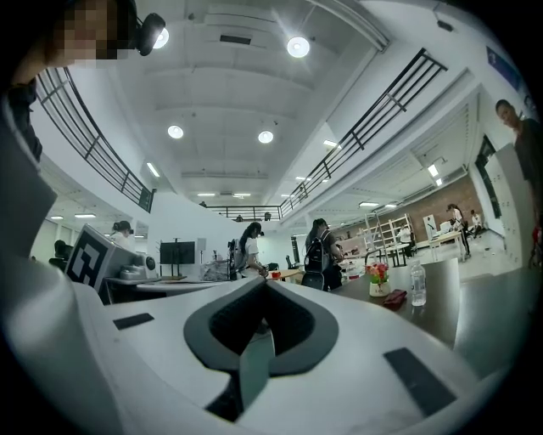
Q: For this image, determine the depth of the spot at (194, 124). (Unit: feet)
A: Roughly 13.3 ft.
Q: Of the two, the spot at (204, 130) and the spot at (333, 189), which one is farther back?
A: The spot at (204, 130).
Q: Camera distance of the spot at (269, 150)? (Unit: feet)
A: Roughly 19.4 ft.
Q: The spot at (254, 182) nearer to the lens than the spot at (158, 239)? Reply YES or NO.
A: NO.
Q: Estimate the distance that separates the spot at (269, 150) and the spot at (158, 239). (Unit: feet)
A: Roughly 19.4 ft.
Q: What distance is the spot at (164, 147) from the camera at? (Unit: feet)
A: Roughly 14.0 ft.
